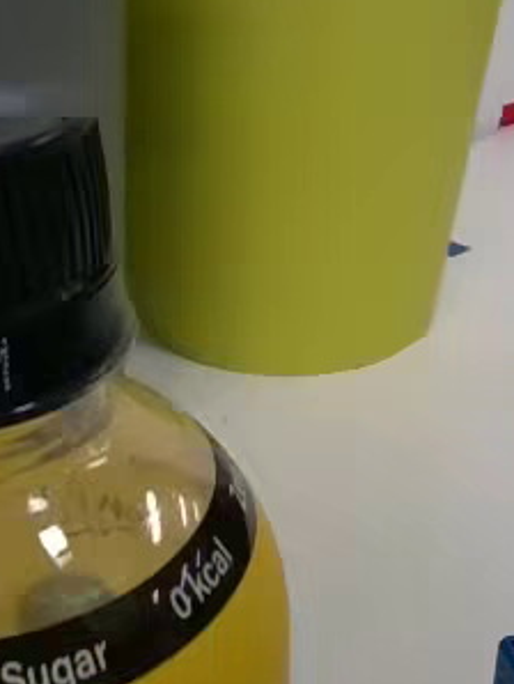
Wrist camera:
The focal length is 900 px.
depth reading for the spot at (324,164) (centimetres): 38
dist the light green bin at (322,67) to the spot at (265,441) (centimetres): 15
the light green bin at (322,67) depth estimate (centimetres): 35
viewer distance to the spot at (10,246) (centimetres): 7
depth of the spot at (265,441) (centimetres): 39
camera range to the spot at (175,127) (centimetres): 38
